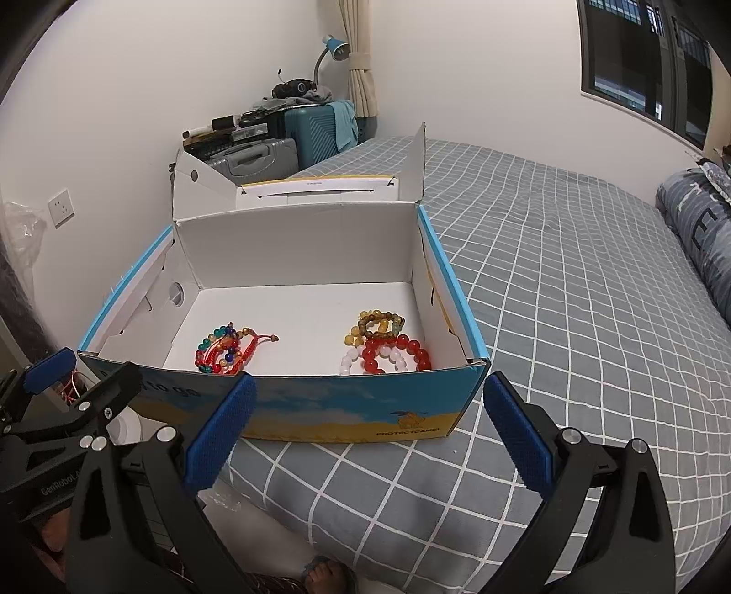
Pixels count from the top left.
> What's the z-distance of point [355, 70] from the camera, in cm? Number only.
98.4
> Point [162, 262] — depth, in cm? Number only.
28.6
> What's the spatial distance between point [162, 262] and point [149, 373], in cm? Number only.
20.5
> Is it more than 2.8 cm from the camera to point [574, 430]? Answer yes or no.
Yes
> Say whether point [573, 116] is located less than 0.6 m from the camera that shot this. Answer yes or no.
No
